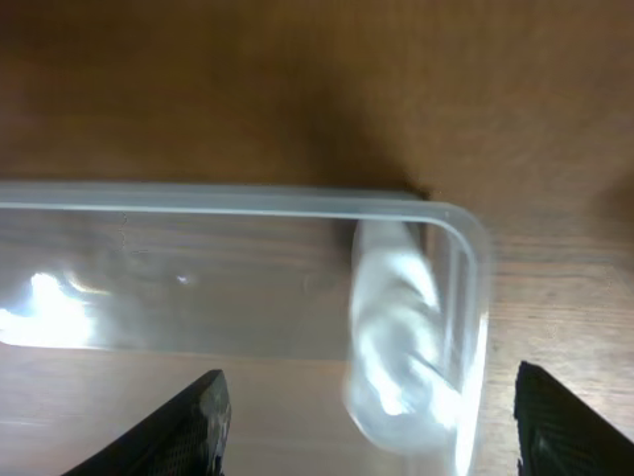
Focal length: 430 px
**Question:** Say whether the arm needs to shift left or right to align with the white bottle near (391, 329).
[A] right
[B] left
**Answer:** [A] right

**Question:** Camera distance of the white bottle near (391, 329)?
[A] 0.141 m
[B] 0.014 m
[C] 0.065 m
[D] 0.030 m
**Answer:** [A] 0.141 m

